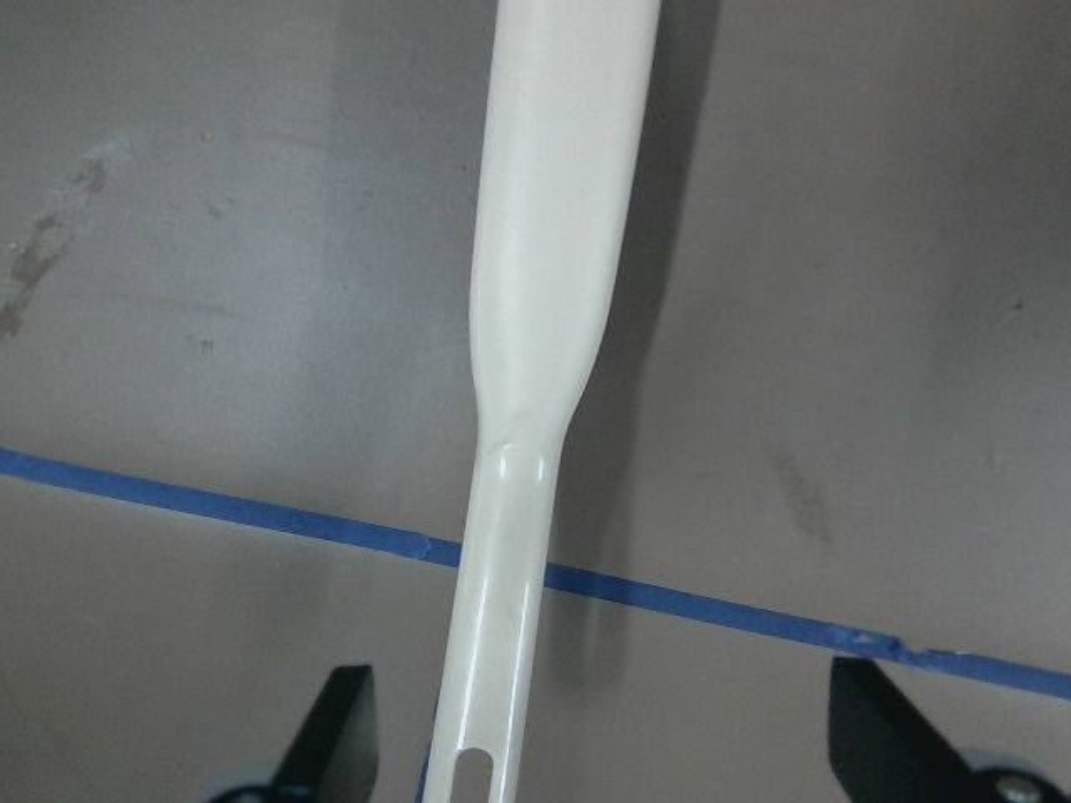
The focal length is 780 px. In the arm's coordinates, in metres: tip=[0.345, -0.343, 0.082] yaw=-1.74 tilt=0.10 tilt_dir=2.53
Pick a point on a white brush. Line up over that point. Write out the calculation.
White brush: at (571, 66)
Going straight down, the gripper lands at: (588, 510)
Offset right in the picture ~ -0.004 m
Offset up in the picture ~ 0.128 m
Picture right, in the arm's axes = (cos(yaw), sin(yaw)) = (cos(-1.74), sin(-1.74)) = (-0.168, -0.986)
Picture up, in the arm's axes = (-sin(yaw), cos(yaw)) = (0.986, -0.168)
Move = offset right * picture right + offset up * picture up = -0.004 * (-0.168, -0.986) + 0.128 * (0.986, -0.168) = (0.127, -0.018) m
Goal = tip + move = (0.345, -0.343) + (0.127, -0.018) = (0.472, -0.361) m
Distance to move = sqrt(0.127**2 + (-0.018)**2) = 0.128 m
Already lined up (within 0.02 m)? 0.128 >= 0.02, so no
